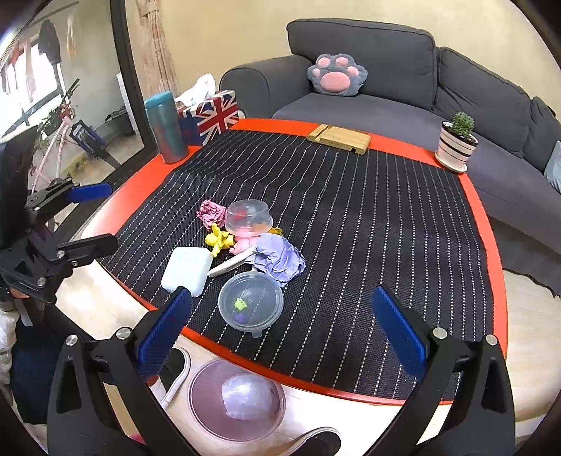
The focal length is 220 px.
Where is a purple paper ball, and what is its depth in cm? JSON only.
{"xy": [279, 258], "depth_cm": 20.0}
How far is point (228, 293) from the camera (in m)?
0.20
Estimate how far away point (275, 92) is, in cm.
67.3
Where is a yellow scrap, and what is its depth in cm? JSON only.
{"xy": [219, 240], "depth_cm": 23.3}
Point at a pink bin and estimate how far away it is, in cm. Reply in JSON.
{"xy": [237, 400], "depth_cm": 44.1}
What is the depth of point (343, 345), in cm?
17.4
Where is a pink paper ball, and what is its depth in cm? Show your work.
Pixel: (211, 213)
Opposite edges: (206, 228), (217, 204)
Size in pixels = √((217 - 206)² + (228 - 204)²) = 26 px
True size ≈ 3.3 cm
Distance = focal length · true size / size in pixels = 220 · 3.3 / 26 = 27.9 cm
